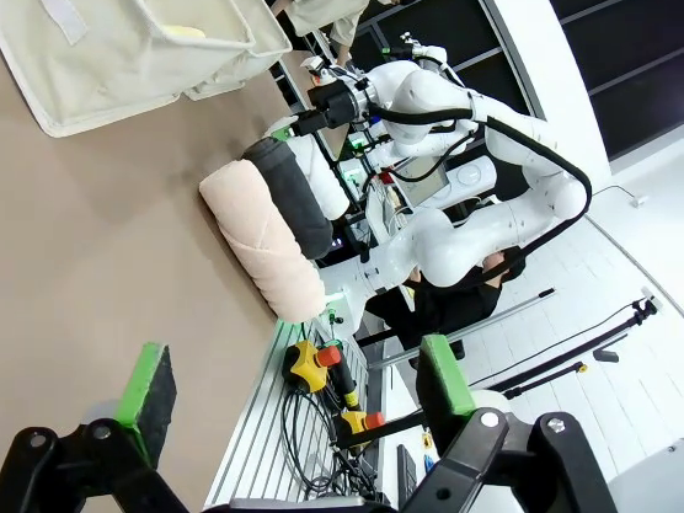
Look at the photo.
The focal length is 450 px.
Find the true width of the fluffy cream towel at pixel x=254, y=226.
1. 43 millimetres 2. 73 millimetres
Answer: 2
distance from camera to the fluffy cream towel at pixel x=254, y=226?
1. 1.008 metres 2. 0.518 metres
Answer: 2
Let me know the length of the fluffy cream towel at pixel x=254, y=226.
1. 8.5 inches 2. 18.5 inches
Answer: 1
